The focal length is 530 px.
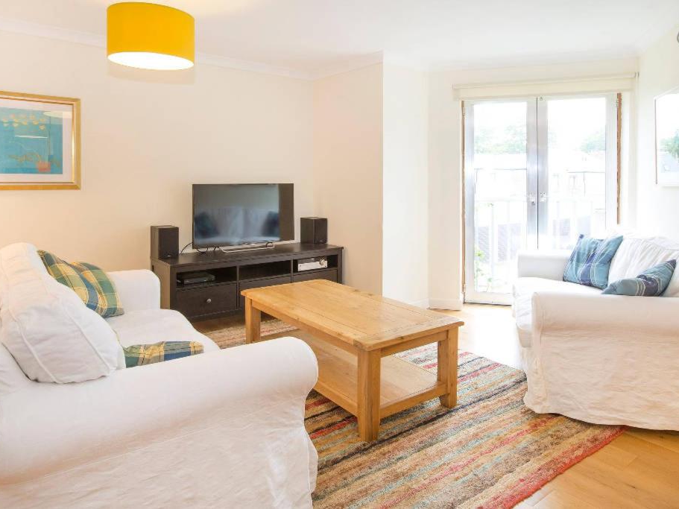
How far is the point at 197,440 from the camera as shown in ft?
5.14

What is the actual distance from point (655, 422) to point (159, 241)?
3.53 metres

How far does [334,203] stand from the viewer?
5179 millimetres

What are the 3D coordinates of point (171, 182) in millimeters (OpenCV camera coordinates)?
(-1447, -621, 4516)

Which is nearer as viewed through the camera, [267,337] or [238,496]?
[238,496]

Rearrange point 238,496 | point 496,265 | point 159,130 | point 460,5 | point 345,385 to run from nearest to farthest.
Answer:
point 238,496 → point 345,385 → point 460,5 → point 159,130 → point 496,265

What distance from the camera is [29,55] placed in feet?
12.4

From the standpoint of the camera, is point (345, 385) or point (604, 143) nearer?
point (345, 385)

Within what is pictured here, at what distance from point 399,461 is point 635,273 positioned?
6.29ft

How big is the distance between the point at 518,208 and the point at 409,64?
1.71m

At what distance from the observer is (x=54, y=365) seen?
138 cm

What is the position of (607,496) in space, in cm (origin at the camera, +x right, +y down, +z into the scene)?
(102, 93, 202)

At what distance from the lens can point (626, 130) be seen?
4626 mm

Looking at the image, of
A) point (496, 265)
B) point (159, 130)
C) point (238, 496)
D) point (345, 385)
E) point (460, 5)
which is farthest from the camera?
point (496, 265)

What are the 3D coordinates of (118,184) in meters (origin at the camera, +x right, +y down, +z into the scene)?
(-1.78, -0.56, 4.23)

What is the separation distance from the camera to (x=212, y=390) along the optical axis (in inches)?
61.8

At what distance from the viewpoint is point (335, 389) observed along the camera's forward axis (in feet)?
8.74

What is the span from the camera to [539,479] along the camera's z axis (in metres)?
2.13

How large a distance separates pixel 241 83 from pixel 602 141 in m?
3.33

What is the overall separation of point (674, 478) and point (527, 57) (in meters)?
3.71

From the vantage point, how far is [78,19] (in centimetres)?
365

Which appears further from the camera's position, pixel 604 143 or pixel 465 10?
pixel 604 143

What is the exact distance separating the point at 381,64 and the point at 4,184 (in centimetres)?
308
